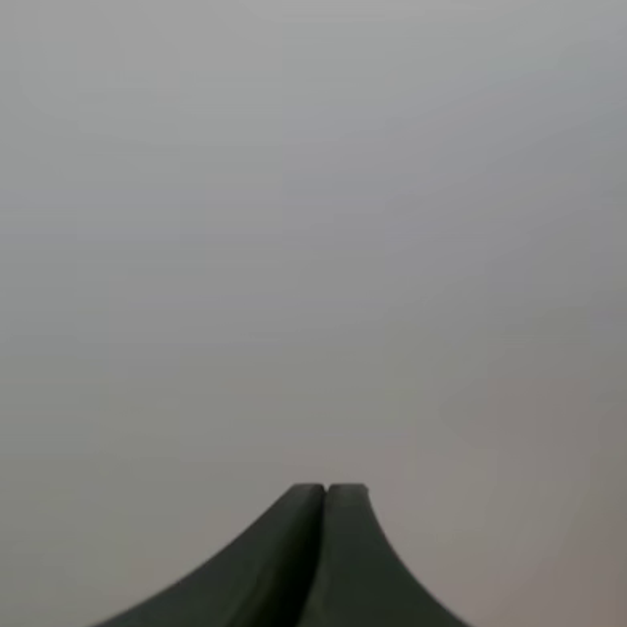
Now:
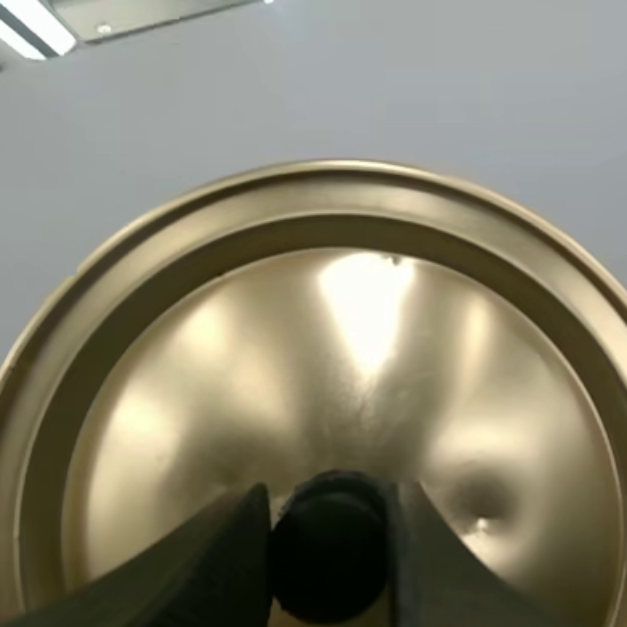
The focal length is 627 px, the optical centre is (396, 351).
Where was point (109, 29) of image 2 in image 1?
out of view
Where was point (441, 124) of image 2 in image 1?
out of view
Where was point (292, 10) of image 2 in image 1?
out of view
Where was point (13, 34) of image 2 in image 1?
out of view
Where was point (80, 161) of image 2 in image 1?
out of view
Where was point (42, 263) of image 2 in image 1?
out of view
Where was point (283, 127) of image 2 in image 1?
out of view
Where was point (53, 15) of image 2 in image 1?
out of view
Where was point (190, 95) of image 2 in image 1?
out of view
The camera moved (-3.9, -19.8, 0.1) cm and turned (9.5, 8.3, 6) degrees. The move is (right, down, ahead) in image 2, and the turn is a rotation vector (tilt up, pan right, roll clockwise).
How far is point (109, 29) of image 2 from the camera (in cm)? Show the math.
In image 1: out of view, so can't triangulate
Depth by eye ≈ 246.6 cm
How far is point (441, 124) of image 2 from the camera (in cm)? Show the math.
In image 1: out of view, so can't triangulate
Depth by eye ≈ 37.7 cm
